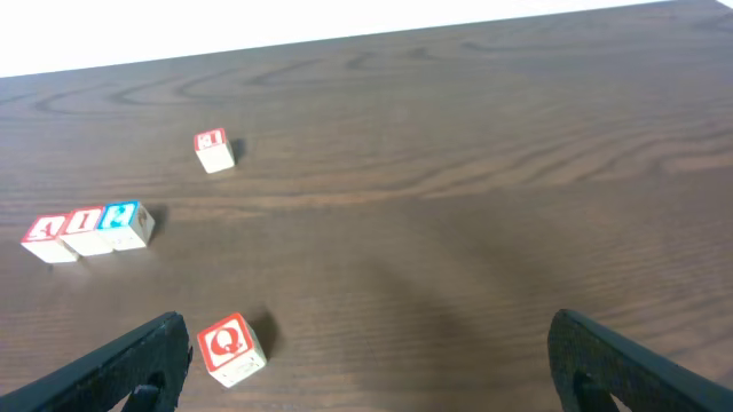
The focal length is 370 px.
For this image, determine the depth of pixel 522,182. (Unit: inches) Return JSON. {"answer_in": 13.5}
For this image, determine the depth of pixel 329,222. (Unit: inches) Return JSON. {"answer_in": 13.1}
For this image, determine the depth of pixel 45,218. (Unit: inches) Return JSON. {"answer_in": 12.7}
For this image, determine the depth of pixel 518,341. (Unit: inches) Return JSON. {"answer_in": 9.8}
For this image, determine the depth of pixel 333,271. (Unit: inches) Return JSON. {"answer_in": 11.7}
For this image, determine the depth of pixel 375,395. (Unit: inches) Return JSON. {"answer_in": 9.3}
